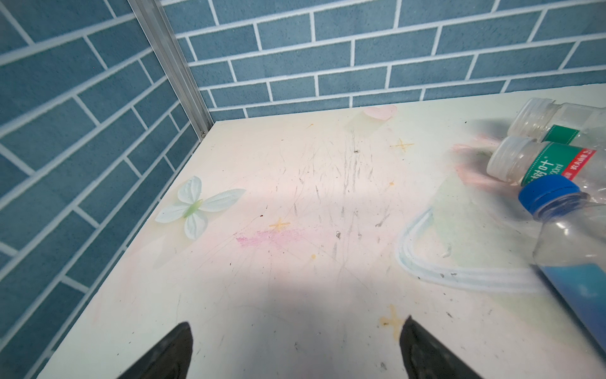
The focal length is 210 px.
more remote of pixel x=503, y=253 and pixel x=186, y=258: pixel x=186, y=258
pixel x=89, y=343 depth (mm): 190
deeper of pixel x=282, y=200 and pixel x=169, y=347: pixel x=282, y=200
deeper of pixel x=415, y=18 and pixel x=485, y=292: pixel x=415, y=18
